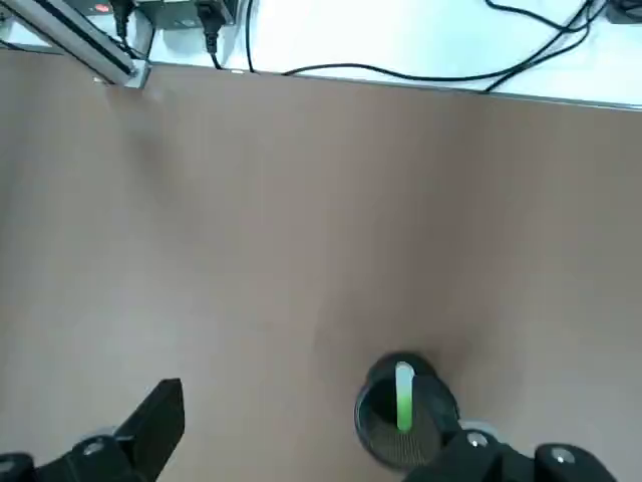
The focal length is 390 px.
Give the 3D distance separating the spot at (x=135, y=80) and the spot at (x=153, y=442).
55.0 centimetres.
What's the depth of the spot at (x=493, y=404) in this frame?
40.9 centimetres.
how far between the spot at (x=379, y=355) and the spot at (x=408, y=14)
41.9 centimetres.
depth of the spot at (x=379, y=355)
43.8 centimetres.
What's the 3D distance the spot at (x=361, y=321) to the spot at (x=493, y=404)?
16.2 centimetres.
